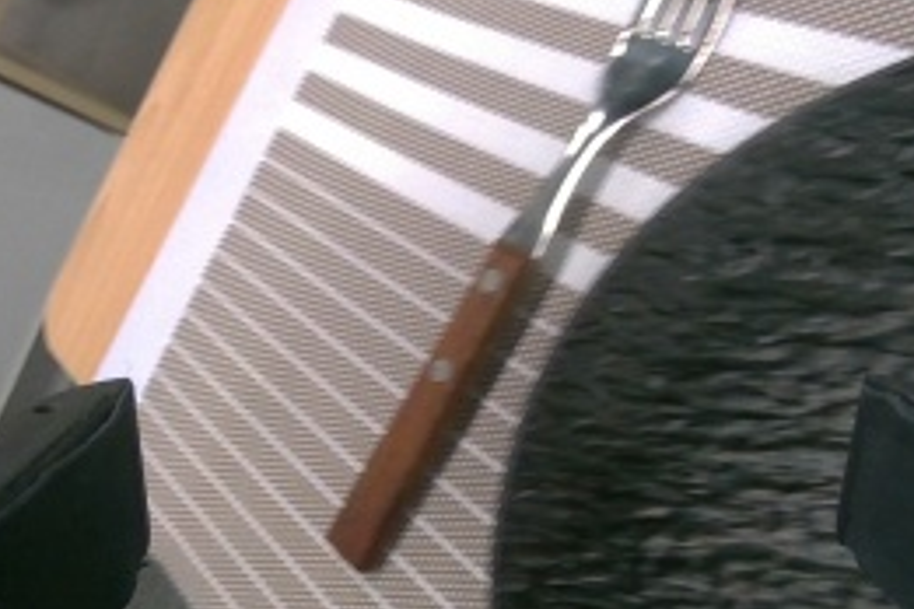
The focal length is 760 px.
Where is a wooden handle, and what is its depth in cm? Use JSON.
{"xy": [379, 502], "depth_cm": 20.9}
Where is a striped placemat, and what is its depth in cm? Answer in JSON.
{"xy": [432, 117], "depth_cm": 23.6}
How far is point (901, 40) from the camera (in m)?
0.17
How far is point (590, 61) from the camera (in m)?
0.21
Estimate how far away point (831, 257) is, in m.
0.15
